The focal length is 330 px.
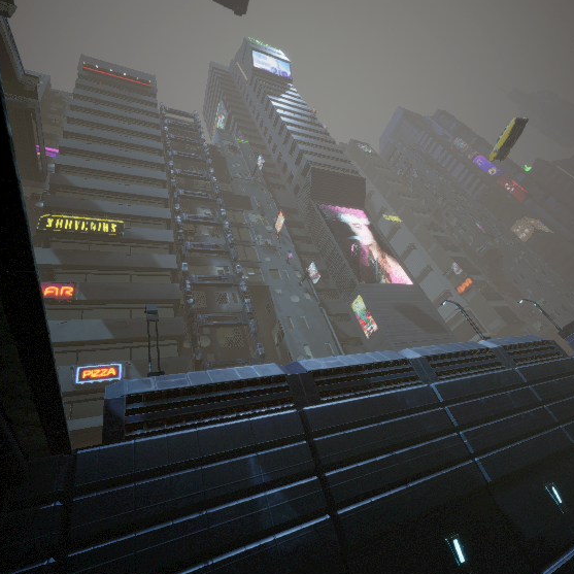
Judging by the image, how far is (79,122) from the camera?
34400 mm

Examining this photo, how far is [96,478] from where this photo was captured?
303 inches

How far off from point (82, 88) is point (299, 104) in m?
35.5

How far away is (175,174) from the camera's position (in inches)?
1418

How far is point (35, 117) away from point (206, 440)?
90.8 ft

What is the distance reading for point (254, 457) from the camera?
9136 mm

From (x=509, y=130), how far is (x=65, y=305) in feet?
131

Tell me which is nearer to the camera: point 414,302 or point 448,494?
point 448,494

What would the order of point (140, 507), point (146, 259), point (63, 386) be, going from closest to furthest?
point (140, 507)
point (63, 386)
point (146, 259)

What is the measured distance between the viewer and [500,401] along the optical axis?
13959 millimetres

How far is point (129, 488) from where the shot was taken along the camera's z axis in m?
7.78

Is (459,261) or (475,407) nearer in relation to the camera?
(475,407)

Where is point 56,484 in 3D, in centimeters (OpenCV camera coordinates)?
(-493, 422, 741)

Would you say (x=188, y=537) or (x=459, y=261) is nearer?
(x=188, y=537)

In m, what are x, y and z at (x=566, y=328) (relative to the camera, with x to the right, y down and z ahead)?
(25.35, 3.70, 29.17)

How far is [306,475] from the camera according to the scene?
949 cm

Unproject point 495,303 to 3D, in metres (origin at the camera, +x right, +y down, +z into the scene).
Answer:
(35.24, 2.71, 54.60)

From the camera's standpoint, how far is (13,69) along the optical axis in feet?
72.3

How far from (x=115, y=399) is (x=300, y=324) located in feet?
71.2

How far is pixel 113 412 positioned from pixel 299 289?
2508cm

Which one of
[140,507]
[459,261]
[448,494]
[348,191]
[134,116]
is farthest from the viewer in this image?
[459,261]

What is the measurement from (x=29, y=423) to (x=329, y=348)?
24.7 metres

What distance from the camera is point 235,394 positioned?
421 inches
